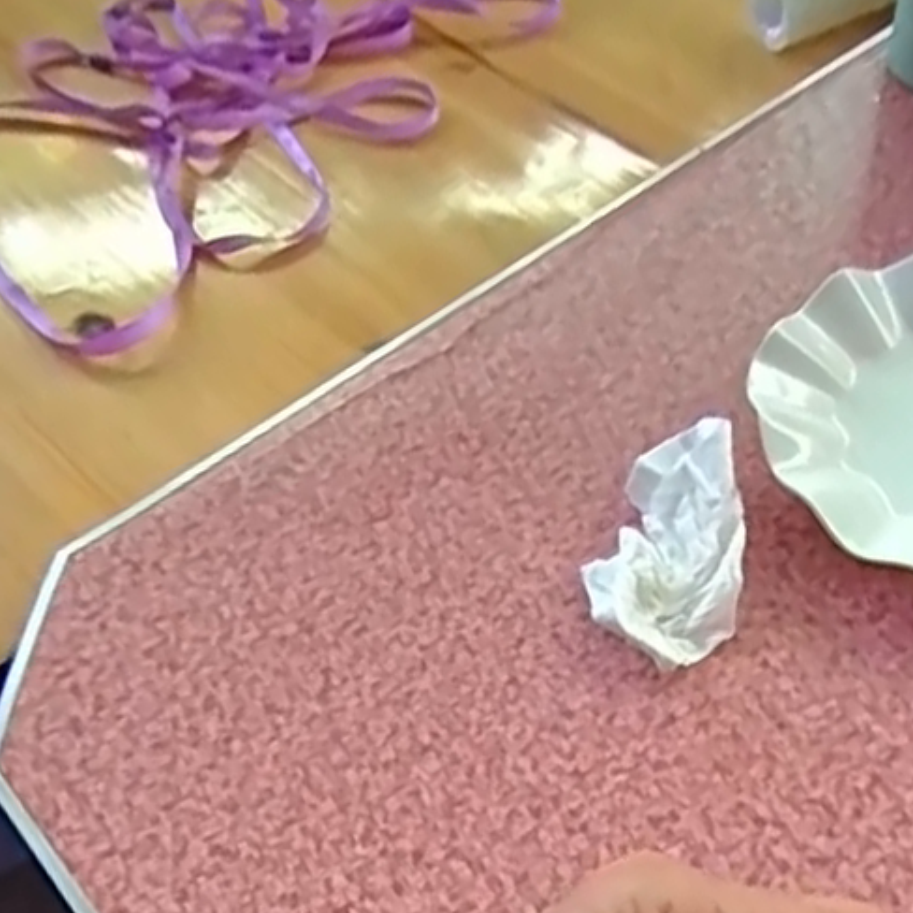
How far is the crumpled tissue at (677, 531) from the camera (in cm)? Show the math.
Edge pixels: (701, 418), (683, 667)
True span ≈ 9.9 cm
Apparent span = sqrt((701 - 683)^2 + (667 - 418)^2) = 250 px
Focal length ≈ 1170 px
Distance from the camera = focal length * true span / apparent span = 1170 * 9.9 / 250 = 46.3 cm
